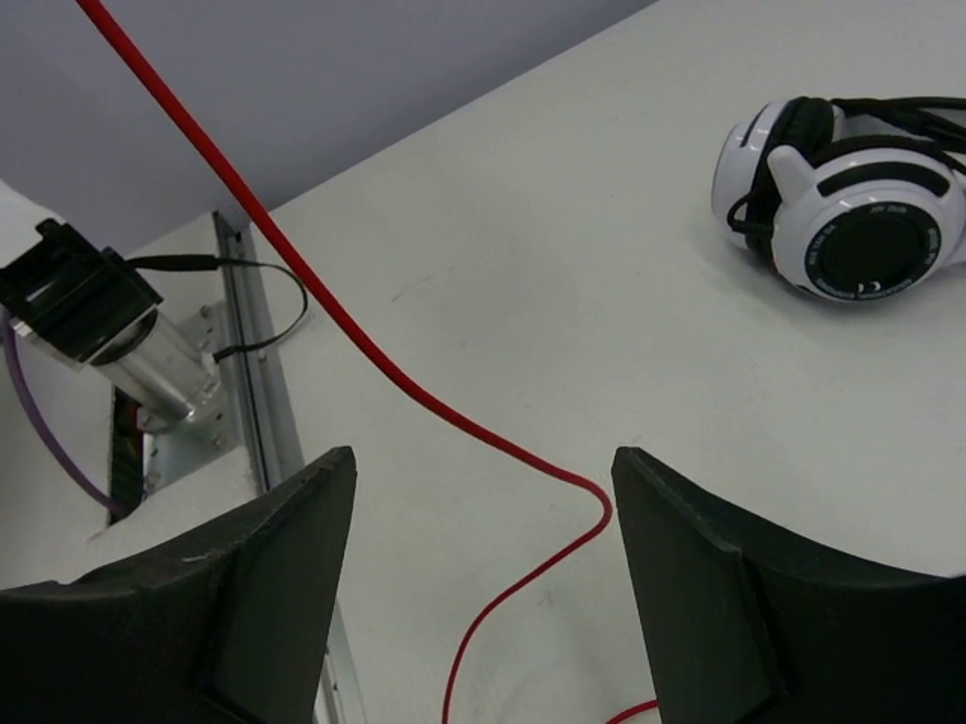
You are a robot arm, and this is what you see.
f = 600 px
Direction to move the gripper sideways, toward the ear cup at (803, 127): right.
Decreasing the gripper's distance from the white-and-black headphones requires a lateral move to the right.
